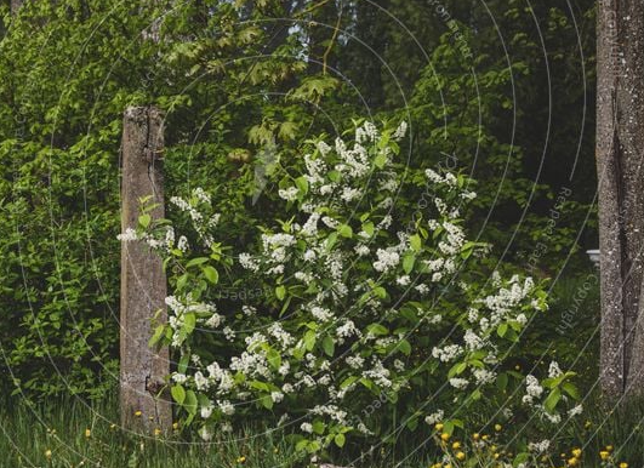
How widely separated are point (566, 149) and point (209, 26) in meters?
6.04

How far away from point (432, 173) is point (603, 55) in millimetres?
1425

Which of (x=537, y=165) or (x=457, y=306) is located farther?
(x=537, y=165)

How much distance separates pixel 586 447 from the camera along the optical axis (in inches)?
206

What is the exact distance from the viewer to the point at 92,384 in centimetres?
597

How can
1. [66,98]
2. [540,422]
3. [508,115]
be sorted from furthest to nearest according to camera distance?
[508,115] → [66,98] → [540,422]

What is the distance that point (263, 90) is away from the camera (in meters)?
6.83

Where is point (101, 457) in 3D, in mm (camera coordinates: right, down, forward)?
(-1256, 1274, 5193)

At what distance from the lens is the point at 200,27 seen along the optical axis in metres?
7.23

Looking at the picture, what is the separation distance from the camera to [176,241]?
5611 mm

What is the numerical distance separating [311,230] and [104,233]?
1.71 meters

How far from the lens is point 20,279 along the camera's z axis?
20.3 ft

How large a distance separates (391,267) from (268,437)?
1.18m

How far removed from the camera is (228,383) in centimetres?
503

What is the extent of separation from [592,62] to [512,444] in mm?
5145

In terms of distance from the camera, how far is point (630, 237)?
19.5 feet

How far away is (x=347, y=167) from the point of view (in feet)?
17.5

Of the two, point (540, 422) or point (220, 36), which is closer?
point (540, 422)

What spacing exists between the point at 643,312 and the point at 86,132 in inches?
153

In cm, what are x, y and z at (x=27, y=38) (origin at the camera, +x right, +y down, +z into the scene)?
(-215, -143, 655)

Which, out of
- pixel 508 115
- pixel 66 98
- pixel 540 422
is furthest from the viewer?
pixel 508 115

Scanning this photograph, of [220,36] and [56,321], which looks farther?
[220,36]

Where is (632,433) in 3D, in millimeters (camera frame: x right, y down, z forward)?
(1719, 1105, 5250)
